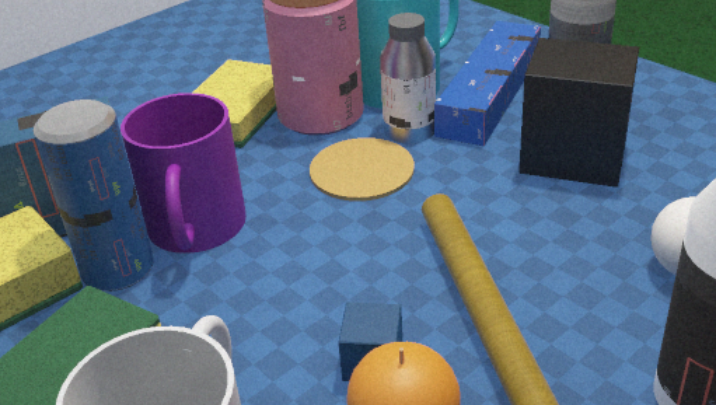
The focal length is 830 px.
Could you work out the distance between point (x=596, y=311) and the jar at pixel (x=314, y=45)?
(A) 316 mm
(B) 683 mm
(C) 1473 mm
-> A
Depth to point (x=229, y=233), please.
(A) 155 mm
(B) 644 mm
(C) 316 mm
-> B
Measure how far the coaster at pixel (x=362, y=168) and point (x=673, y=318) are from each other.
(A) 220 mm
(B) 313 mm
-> B
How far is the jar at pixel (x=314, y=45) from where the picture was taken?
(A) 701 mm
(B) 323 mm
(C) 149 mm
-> A
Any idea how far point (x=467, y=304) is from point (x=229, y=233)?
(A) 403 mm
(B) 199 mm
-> B
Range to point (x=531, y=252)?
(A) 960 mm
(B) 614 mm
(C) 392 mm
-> B
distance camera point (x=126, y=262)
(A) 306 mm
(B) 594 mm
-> B
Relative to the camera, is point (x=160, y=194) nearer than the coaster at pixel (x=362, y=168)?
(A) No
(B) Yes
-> B
